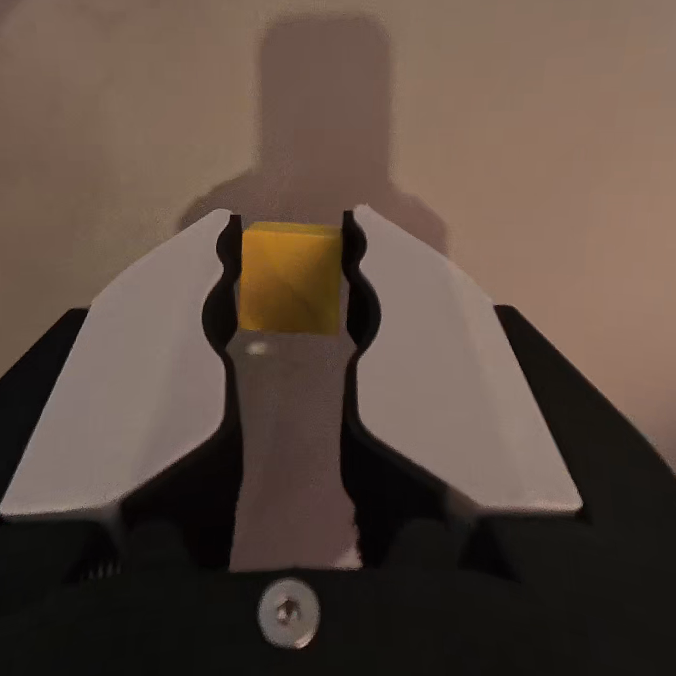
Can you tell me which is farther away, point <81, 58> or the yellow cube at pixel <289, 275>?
point <81, 58>

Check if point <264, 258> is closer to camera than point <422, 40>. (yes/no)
yes

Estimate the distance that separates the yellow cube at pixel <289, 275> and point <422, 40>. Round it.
around 12 cm

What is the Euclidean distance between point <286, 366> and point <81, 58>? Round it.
around 14 cm

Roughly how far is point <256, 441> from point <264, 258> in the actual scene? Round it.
around 11 cm

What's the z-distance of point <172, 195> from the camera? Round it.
around 19 cm

